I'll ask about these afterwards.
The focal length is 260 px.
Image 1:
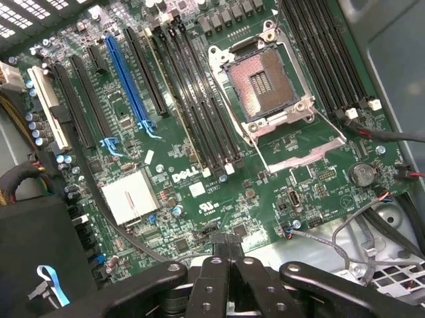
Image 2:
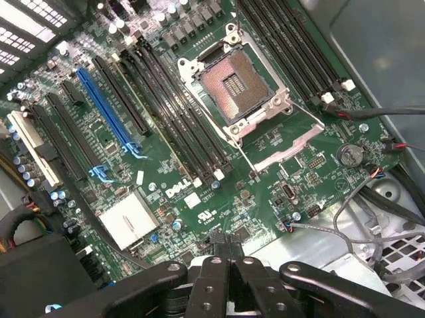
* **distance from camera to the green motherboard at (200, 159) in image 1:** 24.5 cm
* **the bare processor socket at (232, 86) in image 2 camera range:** 24.8 cm
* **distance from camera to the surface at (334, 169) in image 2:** 24.2 cm
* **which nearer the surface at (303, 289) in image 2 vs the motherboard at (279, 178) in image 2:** the surface at (303, 289) in image 2
